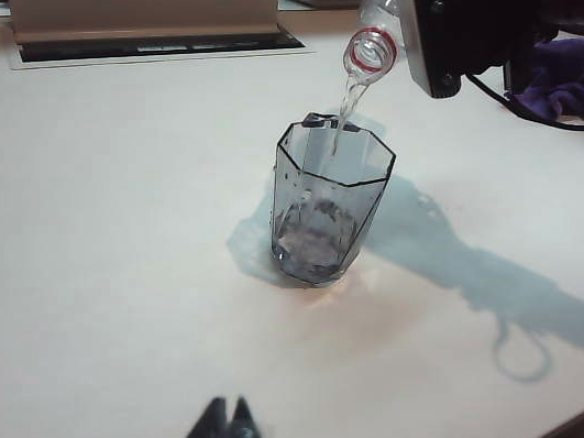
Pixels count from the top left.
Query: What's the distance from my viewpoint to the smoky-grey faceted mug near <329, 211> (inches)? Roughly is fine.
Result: Maybe 13 inches.
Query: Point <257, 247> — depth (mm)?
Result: Roughly 404 millimetres from the viewpoint.
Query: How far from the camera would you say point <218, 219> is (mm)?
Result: 420 millimetres, roughly.
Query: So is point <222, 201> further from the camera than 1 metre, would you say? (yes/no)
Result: no
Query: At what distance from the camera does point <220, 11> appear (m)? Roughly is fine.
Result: 0.73 metres from the camera.
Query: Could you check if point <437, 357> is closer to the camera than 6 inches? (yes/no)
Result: no
